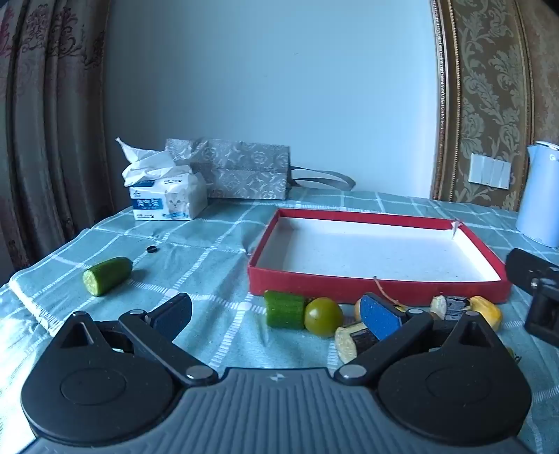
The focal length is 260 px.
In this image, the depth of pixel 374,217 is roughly 407 millimetres.
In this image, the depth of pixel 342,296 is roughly 248 millimetres.
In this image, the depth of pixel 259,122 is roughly 797 millimetres.
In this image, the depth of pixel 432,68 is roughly 563 millimetres.
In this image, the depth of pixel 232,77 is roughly 752 millimetres.
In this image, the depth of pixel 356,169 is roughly 791 millimetres.
